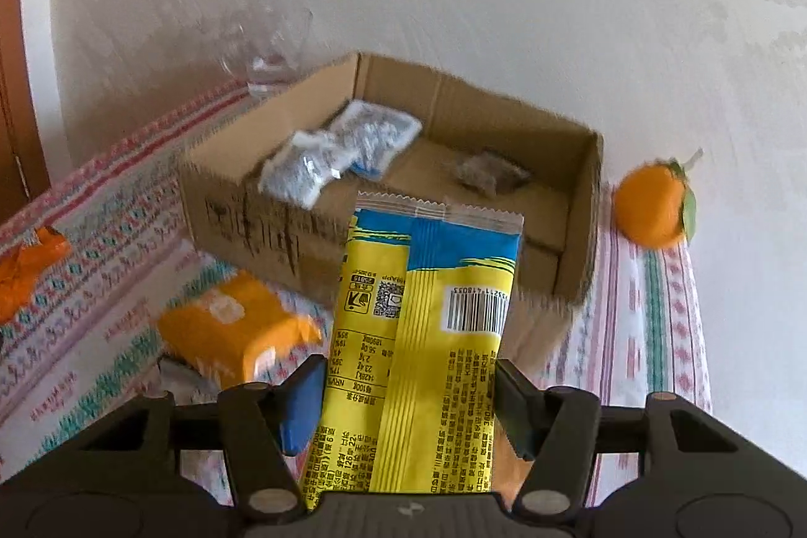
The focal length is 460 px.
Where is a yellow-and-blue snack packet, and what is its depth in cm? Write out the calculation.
Position in the image: (372, 272)
Edges: (330, 348), (392, 360)
Size in pixels = sqrt((392 - 330)^2 + (360 - 348)^2) = 63 px
True size ≈ 2.0 cm
Depth = focal length * true size / size in pixels = 460 * 2.0 / 63 = 14.6 cm
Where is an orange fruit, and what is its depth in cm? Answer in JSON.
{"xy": [655, 200], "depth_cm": 37.6}
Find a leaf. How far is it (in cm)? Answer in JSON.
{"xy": [690, 205], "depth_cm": 37.0}
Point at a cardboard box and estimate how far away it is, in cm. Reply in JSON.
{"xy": [293, 247], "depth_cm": 25.5}
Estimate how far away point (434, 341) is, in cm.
13.5
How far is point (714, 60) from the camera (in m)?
0.354
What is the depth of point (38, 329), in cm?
22.2
